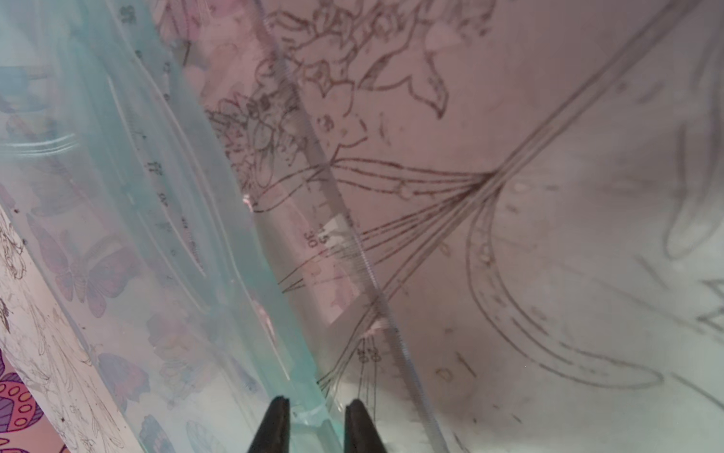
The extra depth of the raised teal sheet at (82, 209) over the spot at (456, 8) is 0.08 meters.
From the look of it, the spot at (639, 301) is 0.07 meters from the camera.
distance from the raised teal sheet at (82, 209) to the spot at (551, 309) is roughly 0.20 meters
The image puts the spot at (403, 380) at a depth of 0.10 meters.
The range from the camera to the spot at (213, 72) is 0.09 meters.
